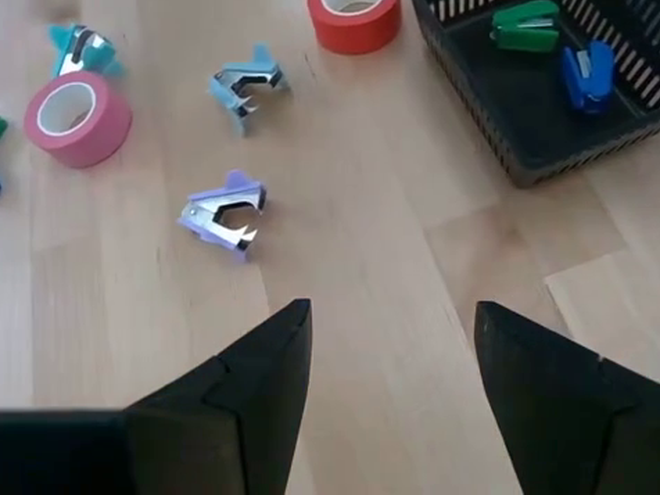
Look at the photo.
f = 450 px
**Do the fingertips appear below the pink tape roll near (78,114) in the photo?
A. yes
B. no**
A

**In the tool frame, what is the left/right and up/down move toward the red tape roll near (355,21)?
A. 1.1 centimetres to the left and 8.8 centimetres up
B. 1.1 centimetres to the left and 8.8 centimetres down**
A

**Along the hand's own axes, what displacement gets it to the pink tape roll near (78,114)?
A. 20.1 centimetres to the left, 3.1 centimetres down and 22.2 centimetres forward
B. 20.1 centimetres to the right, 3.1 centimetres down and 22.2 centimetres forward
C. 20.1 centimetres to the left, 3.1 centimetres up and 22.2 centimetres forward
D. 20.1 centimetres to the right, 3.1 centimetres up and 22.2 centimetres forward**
C

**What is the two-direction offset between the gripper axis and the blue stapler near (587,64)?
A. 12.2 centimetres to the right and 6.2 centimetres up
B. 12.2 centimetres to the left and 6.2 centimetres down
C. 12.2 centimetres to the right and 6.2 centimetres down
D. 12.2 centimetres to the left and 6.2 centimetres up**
A

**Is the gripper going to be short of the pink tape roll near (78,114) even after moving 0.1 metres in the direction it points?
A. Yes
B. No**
A

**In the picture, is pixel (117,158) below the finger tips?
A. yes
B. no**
B

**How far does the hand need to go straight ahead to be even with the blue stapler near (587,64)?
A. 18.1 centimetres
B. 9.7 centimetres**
A

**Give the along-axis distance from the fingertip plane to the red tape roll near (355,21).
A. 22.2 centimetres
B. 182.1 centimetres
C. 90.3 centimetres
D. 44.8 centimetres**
A

